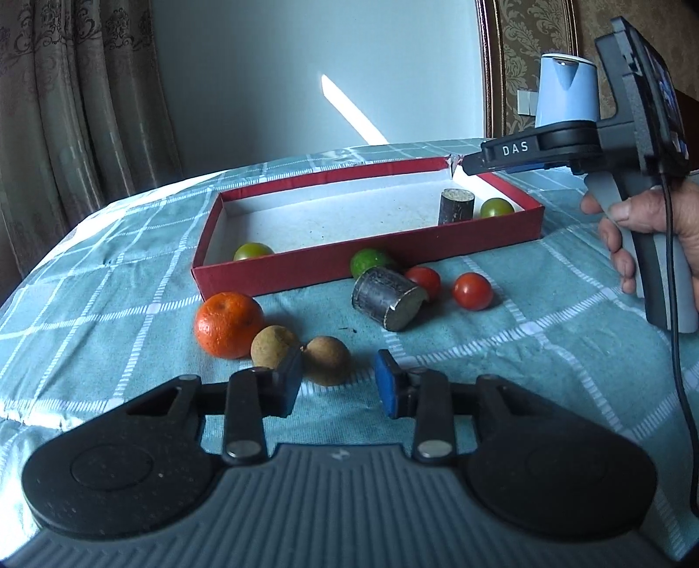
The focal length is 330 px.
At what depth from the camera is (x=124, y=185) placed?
86.4 centimetres

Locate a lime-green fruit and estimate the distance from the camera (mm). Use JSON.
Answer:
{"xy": [369, 261], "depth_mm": 223}

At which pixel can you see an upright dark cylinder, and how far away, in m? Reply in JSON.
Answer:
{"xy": [457, 205], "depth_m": 0.287}

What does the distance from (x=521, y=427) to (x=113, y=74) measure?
1.368 metres

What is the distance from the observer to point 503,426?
0.211 ft

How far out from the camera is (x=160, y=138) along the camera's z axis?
1.109 meters

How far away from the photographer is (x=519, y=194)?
30.2 cm

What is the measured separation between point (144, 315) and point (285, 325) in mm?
130

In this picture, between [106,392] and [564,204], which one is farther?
[564,204]

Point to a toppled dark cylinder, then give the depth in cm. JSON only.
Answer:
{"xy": [387, 299], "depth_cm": 18.7}

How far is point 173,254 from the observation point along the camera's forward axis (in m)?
0.325

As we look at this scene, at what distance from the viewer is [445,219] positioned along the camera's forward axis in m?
0.301

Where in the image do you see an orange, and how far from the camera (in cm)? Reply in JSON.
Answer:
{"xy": [227, 324], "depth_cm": 18.1}

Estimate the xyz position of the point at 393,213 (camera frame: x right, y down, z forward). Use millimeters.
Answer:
(59, -71, 352)

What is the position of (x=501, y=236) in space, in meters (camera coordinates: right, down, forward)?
(0.144, -0.036, 0.265)

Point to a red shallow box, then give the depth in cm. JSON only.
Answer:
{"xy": [305, 266], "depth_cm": 23.9}

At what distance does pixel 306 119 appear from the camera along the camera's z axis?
1.121 meters

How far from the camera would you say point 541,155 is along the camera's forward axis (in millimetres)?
160

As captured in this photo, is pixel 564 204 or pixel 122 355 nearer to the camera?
pixel 122 355

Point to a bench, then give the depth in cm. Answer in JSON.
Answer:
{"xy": [109, 271], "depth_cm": 31.1}

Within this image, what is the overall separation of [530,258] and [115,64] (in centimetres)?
134.9

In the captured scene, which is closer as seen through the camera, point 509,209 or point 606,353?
point 606,353

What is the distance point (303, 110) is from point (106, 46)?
838 millimetres
